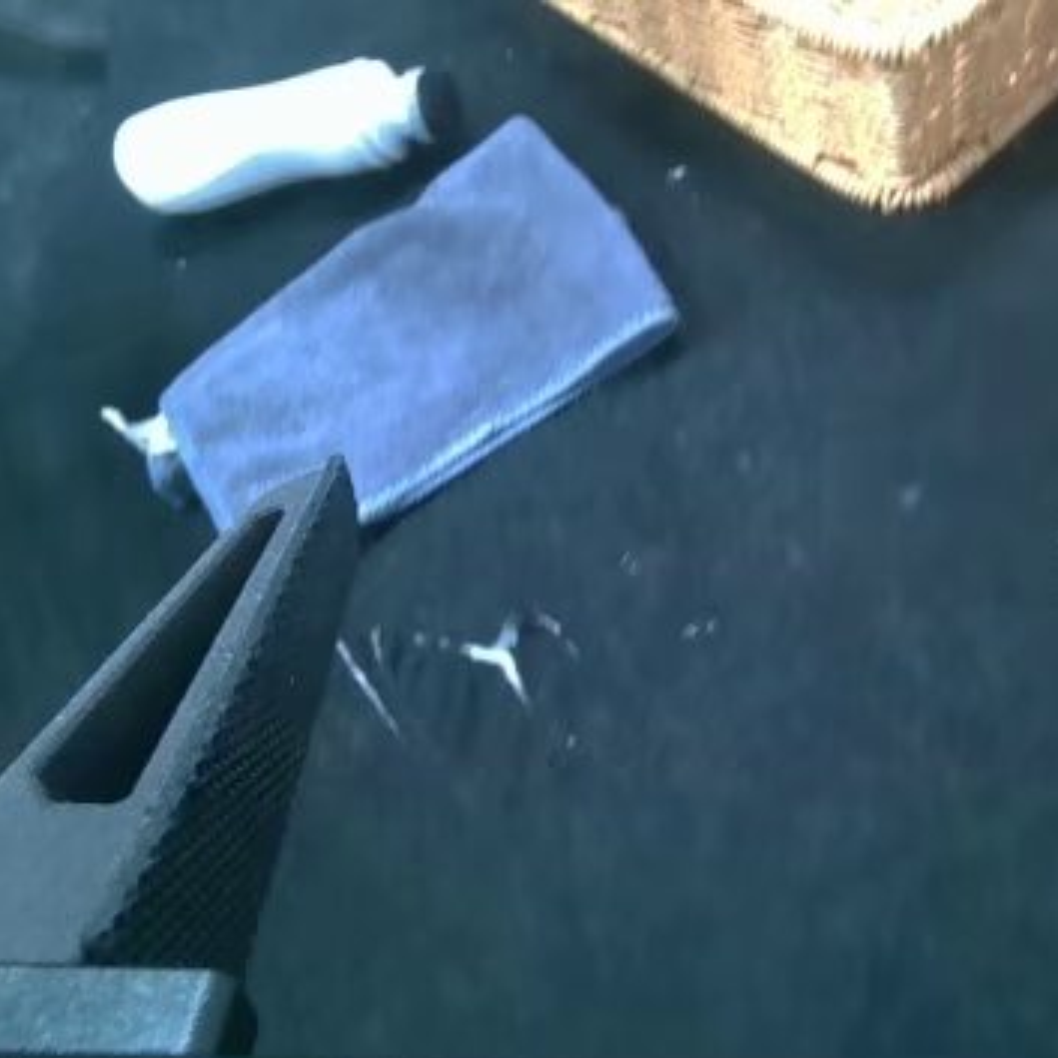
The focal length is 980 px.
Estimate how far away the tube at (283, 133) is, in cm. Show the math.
Actual span ≈ 14.6 cm
Endpoints: (119, 174), (453, 91)
Span in the image = √((453 - 119)² + (174 - 91)²) = 344 px
Distance = focal length × actual span / span in the image = 980 × 14.6 / 344 = 41.6 cm
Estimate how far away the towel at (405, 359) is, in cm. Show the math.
Actual span ≈ 17.1 cm
Endpoints: (204, 505), (615, 209)
Span in the image = √((615 - 204)² + (505 - 209)²) = 506 px
Distance = focal length × actual span / span in the image = 980 × 17.1 / 506 = 33.1 cm
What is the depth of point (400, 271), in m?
0.34
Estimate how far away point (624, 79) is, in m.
0.39
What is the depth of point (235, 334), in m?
0.36
